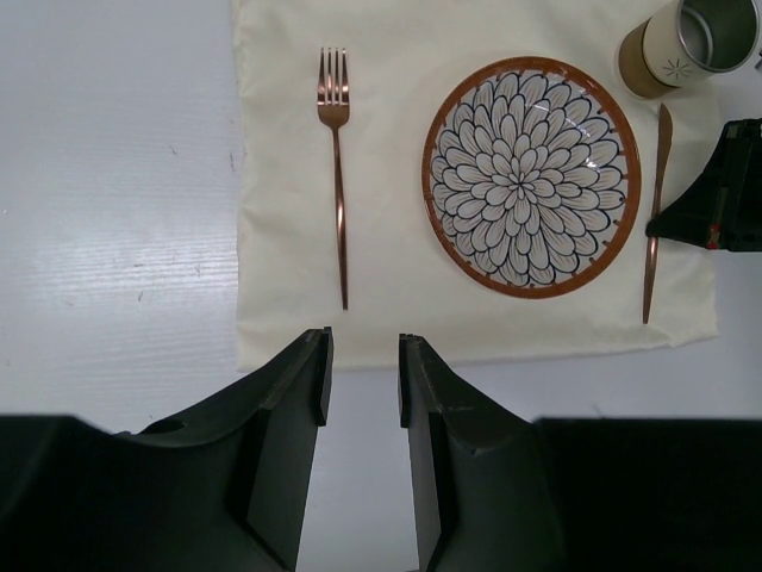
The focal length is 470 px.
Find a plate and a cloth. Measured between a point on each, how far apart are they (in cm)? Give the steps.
Plate: pixel (532, 161), depth ~ 42.7 cm
Cloth: pixel (411, 50), depth ~ 39.9 cm
Gap across the image ~ 14.3 cm
Depth gap = 42.7 - 39.9 = 2.8 cm
Total distance = sqrt(gap across the image**2 + depth gap**2) = sqrt(14.3**2 + 2.8**2) = 14.6 cm
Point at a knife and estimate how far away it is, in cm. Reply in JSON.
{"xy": [664, 118], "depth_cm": 45.0}
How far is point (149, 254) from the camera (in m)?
0.38
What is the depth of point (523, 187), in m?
0.43
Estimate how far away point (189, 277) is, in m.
0.38
